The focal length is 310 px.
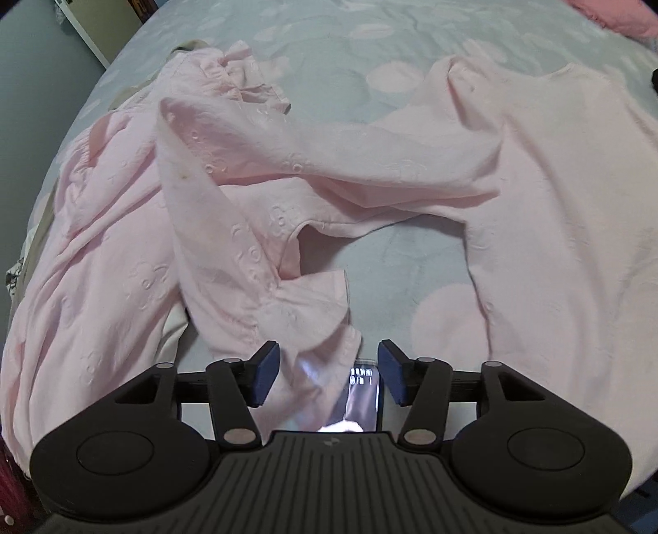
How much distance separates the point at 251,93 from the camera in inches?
10.66

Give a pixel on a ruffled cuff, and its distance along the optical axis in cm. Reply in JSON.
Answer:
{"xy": [304, 312], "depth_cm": 19.9}

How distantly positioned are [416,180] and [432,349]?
118mm

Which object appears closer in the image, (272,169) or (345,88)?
(272,169)

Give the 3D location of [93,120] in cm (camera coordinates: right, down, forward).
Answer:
(-47.9, -30.5, 41.0)

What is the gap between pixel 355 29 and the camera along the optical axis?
0.353m

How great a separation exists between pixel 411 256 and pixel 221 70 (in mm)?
267

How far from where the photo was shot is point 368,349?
0.209 m

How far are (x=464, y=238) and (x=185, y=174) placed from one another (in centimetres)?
20.9

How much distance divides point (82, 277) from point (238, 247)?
13.1 cm

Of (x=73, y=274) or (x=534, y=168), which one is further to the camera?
(x=534, y=168)

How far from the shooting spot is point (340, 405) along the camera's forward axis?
0.642 feet

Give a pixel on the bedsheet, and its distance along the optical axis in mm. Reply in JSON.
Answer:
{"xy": [391, 263], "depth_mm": 226}

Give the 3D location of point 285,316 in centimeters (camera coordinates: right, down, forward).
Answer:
(-3.1, 2.8, 19.7)

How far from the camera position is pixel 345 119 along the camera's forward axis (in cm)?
28.0

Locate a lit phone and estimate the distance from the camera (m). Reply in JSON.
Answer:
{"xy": [364, 405], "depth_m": 0.195}

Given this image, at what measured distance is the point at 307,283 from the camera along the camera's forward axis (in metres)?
0.227

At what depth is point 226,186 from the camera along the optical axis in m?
0.208

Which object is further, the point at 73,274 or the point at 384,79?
the point at 384,79

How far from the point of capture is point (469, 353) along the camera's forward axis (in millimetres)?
197
